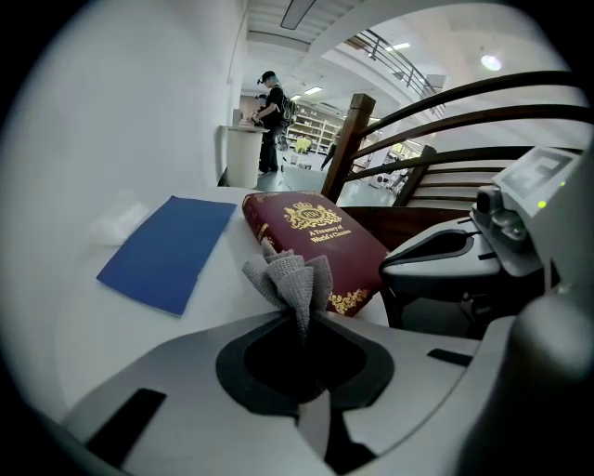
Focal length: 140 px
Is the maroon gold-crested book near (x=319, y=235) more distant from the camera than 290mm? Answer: No.
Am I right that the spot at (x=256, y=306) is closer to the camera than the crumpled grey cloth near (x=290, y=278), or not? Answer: No.
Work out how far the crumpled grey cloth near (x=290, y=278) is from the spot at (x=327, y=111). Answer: About 6647mm.
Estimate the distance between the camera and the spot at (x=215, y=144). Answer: About 1218mm.
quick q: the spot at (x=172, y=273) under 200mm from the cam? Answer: Yes.
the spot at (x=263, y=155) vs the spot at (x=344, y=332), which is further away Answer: The spot at (x=263, y=155).
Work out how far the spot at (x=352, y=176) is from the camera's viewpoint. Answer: About 1175mm.
